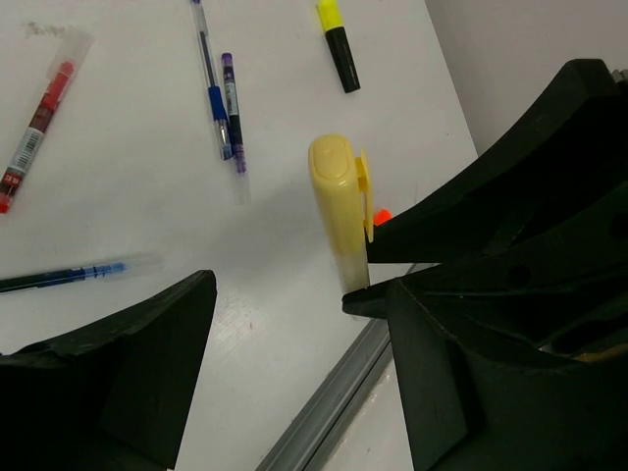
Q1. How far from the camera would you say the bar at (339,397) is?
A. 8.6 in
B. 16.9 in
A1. B. 16.9 in

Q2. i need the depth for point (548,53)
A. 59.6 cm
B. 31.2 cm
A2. A. 59.6 cm

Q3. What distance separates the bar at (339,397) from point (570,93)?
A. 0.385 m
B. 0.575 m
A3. A. 0.385 m

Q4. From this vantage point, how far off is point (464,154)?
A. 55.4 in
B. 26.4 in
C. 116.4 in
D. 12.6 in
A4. B. 26.4 in

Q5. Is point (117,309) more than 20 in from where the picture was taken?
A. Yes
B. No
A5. B. No

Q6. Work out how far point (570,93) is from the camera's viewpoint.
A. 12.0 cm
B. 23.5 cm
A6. A. 12.0 cm

